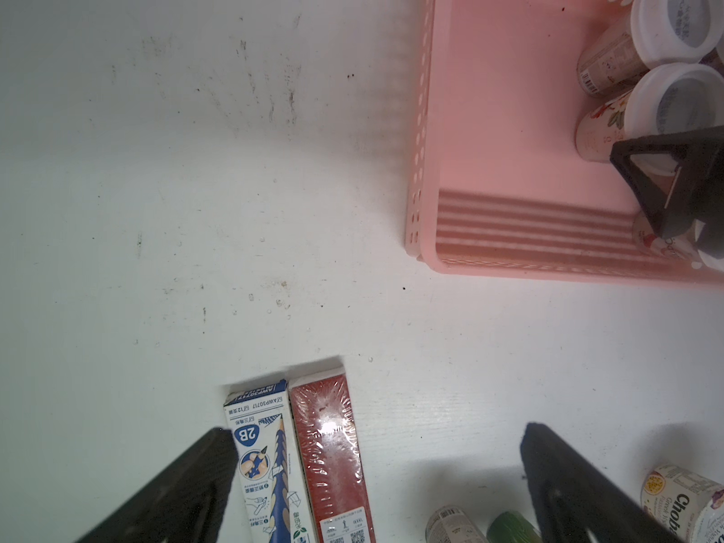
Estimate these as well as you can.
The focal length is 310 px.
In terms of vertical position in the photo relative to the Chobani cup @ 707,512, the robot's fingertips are further up.
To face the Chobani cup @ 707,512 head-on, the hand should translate 31.4 centimeters to the right and 24.0 centimeters down.
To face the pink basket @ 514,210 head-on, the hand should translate 12.8 centimeters to the right and 0.2 centimeters up.
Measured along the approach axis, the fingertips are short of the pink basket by 22.1 centimeters.
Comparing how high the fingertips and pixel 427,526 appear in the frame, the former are higher.
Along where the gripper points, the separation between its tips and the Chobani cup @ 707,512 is 9.9 centimeters.
